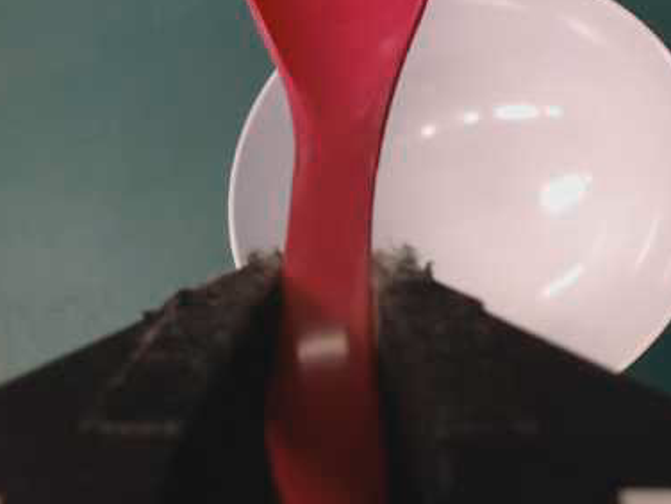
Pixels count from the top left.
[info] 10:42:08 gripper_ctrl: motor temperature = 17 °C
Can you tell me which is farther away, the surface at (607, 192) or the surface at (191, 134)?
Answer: surface at (191, 134)
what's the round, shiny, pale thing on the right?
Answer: a white bowl
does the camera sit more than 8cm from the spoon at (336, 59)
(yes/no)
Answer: yes
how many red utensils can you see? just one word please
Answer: one
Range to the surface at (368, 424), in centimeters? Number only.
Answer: 14.2
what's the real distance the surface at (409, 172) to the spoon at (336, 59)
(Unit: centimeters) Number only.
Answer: 26.0
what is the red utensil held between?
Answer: the dark gripper fingers
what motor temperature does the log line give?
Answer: the log gives a motor temperature of 17 °C.
